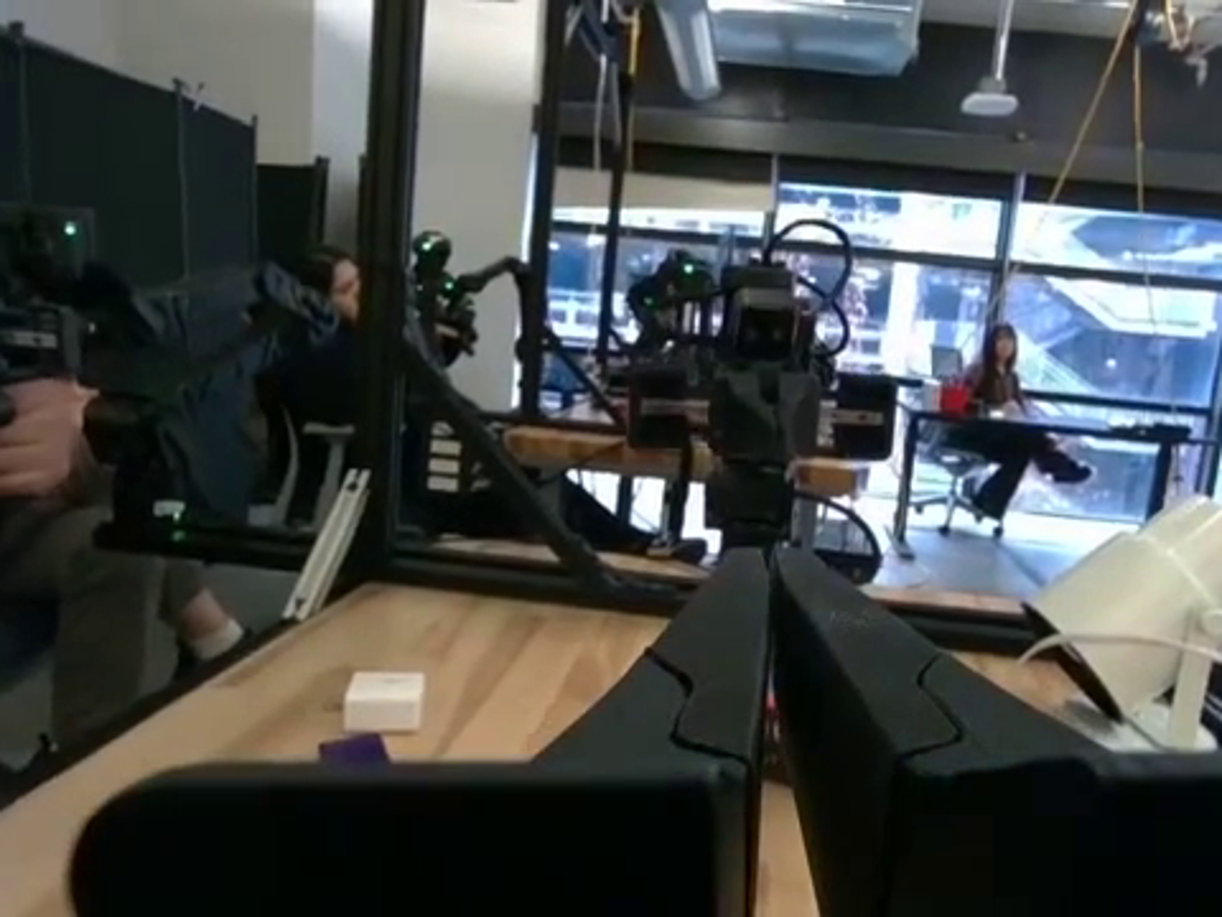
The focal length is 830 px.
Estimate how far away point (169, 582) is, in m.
1.466
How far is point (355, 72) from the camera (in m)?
3.645
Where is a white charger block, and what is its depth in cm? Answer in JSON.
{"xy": [383, 691], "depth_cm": 52.4}
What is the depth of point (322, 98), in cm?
356.0
